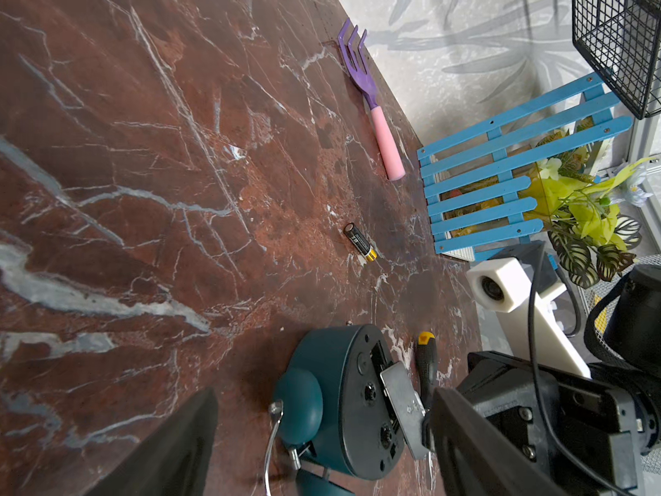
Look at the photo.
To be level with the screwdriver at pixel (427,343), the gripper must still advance 21 cm.
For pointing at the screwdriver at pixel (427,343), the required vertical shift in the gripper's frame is down.
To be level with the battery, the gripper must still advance 20 cm.
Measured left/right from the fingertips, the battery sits 3 cm to the right.
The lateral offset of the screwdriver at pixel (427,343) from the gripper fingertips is 14 cm to the right.
